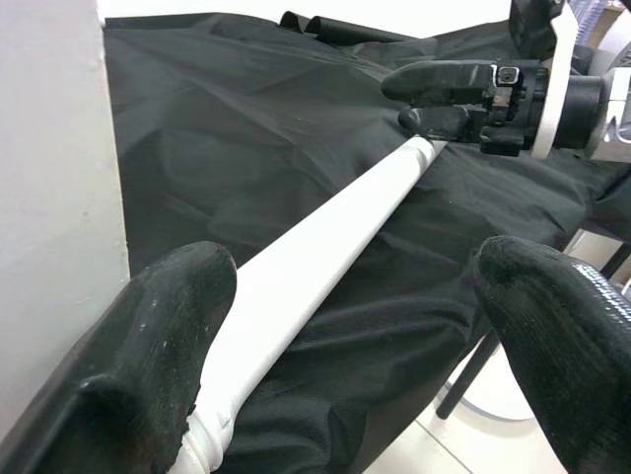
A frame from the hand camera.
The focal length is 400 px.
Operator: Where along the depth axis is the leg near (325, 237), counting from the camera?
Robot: As far as I can tell, the leg near (325, 237) is 0.184 meters from the camera.
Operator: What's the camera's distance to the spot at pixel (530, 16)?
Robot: The range from the camera to the spot at pixel (530, 16) is 0.249 meters.
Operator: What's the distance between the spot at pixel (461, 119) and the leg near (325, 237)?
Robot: The real-world distance between the spot at pixel (461, 119) and the leg near (325, 237) is approximately 0.161 meters.
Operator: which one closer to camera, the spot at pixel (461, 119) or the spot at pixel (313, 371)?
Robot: Comparing how far the spot at pixel (461, 119) and the spot at pixel (313, 371) are from the camera, the nearer is the spot at pixel (313, 371).
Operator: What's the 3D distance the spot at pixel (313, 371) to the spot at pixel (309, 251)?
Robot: The spot at pixel (313, 371) and the spot at pixel (309, 251) are 0.050 meters apart.
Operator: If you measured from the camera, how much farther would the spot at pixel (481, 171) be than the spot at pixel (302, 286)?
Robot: The spot at pixel (481, 171) is more remote from the camera than the spot at pixel (302, 286) by 0.192 meters.
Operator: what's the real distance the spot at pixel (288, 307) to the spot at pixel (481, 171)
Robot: Taking depth into account, the spot at pixel (288, 307) and the spot at pixel (481, 171) are 0.267 meters apart.
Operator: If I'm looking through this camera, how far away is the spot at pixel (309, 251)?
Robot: The camera depth at the spot at pixel (309, 251) is 0.173 meters.
